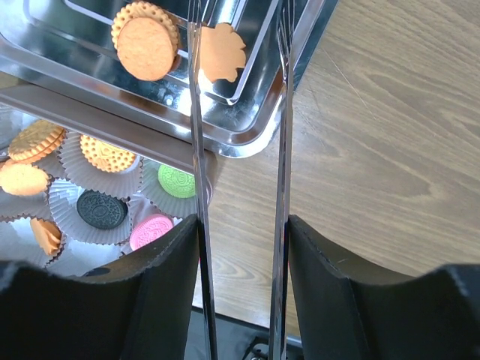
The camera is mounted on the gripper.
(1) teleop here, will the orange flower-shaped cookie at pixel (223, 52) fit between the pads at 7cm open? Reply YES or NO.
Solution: YES.
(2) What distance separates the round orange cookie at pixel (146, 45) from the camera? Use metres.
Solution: 0.218m.
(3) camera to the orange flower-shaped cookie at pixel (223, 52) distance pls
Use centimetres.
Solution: 22.7cm.
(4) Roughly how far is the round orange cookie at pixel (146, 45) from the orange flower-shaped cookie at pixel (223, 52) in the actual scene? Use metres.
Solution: 0.057m.
